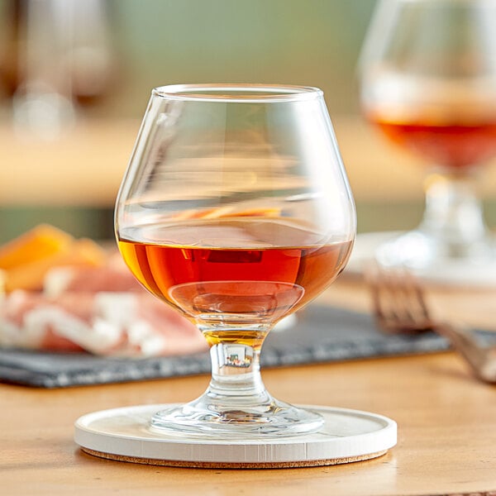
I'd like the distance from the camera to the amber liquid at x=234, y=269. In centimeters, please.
~60.8 cm

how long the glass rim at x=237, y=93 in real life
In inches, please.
~2.1 in

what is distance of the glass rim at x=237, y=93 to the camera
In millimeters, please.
~625 mm

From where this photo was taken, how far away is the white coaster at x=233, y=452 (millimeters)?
~593 mm

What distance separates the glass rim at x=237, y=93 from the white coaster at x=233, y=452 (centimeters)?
~11.6 cm

